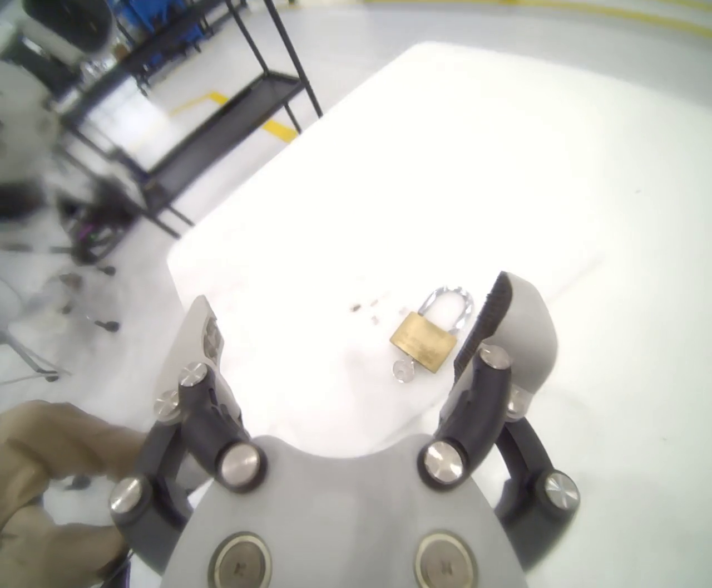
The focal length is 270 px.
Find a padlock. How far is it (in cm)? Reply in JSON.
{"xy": [421, 339], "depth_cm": 21.7}
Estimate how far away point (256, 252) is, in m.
0.362
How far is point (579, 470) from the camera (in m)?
0.164
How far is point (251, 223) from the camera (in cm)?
39.4
